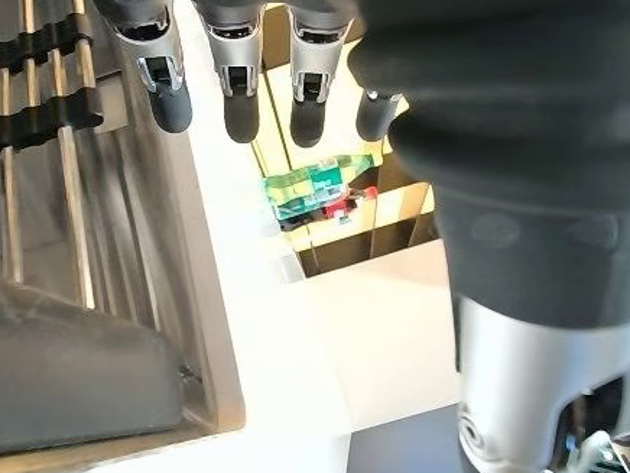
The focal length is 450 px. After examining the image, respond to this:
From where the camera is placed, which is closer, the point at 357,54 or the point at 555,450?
the point at 357,54

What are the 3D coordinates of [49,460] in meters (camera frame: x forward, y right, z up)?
(0.097, -0.059, -0.050)

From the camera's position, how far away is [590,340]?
0.075 m

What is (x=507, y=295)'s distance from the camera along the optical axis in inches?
3.01

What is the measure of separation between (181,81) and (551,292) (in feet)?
0.426

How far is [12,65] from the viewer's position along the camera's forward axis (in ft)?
0.867

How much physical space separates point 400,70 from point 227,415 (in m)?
0.196

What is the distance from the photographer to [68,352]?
0.385ft

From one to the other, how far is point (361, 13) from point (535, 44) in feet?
0.077

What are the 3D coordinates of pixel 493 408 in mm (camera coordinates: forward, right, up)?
(93, 34, -33)

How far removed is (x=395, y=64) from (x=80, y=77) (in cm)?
25.3

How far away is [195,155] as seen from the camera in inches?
10.95

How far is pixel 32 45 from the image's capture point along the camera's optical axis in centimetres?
26.5

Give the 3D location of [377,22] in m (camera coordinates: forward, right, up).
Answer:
(0.064, 0.009, 0.030)

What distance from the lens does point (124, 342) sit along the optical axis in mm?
154

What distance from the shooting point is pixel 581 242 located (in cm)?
6.6

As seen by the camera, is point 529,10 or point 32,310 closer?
point 529,10

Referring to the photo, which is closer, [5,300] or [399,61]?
[399,61]

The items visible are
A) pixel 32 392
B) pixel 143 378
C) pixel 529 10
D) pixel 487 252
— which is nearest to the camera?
pixel 529 10

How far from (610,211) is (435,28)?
3.2 cm

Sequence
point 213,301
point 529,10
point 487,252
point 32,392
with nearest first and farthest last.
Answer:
point 529,10 → point 487,252 → point 32,392 → point 213,301

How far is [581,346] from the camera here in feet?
0.250

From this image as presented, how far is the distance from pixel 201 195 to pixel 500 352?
0.688 feet
